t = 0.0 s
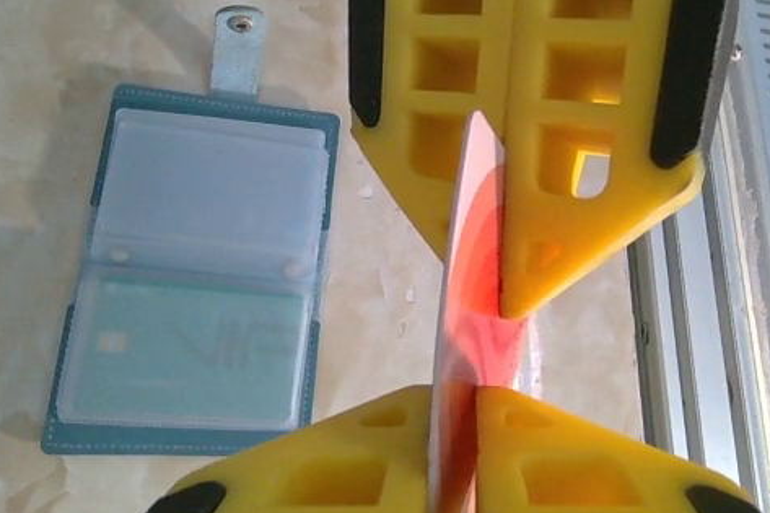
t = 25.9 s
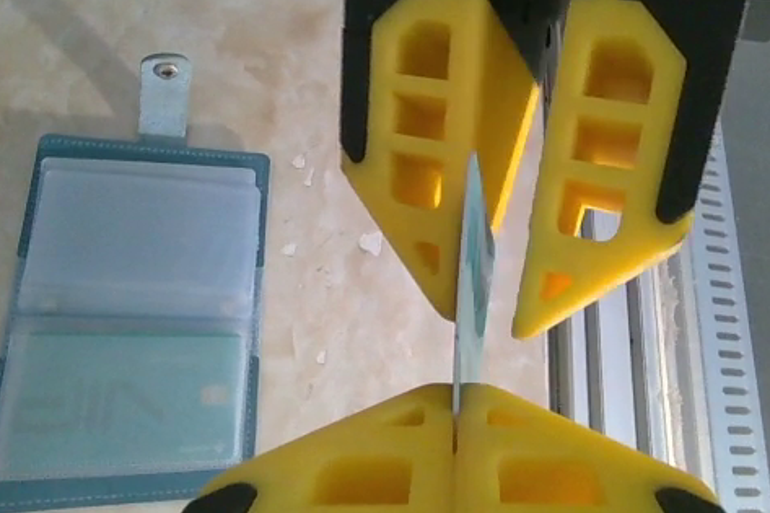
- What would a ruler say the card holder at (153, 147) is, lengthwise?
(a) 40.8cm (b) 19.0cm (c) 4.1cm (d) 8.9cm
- (b)
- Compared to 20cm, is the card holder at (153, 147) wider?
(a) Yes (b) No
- (b)
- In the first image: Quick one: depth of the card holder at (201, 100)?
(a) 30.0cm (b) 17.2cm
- (a)
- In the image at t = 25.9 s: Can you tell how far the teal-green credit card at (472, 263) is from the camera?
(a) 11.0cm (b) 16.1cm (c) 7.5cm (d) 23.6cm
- (a)
